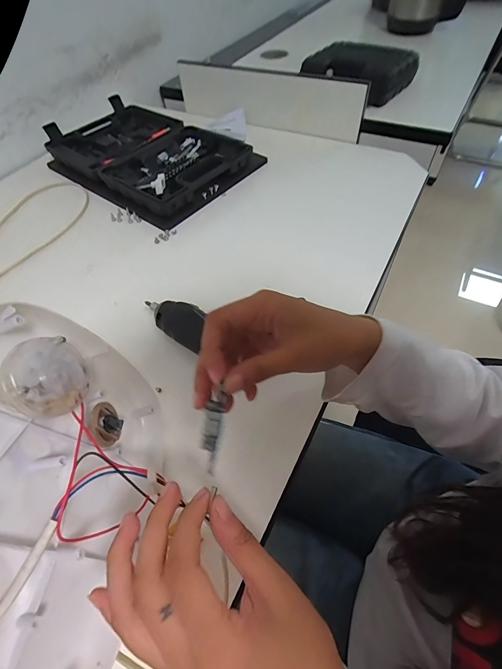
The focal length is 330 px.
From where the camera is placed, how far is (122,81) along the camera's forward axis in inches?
29.55

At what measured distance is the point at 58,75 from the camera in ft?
2.04

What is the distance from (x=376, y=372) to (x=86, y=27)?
32.74 inches

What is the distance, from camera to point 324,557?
1.431 feet

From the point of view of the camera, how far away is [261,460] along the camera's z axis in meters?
0.30

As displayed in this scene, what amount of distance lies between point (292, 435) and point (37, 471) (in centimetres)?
20.2

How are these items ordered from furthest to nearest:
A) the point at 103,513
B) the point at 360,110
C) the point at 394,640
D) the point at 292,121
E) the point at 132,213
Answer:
the point at 292,121 > the point at 360,110 > the point at 132,213 > the point at 394,640 > the point at 103,513

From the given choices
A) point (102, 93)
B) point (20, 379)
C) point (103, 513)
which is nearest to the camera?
point (20, 379)

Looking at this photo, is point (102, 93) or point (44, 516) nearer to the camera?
point (44, 516)

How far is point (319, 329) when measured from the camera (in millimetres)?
232

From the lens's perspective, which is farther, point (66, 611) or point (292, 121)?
point (292, 121)

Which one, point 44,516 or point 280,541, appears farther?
point 280,541

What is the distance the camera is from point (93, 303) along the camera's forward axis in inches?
16.31

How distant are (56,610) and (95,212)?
504 mm

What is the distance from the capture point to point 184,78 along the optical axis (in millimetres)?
693

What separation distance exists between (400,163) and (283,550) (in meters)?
0.63

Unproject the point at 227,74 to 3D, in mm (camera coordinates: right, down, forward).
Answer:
(-47, -525, 660)

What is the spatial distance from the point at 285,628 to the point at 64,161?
711 mm

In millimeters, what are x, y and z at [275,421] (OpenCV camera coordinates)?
(23, 83, 311)

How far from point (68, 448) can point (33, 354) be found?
8.1 centimetres

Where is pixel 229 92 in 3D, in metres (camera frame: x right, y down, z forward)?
(-0.045, -0.508, 0.686)

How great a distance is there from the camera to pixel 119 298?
42.0cm

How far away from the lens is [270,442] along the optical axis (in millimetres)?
306
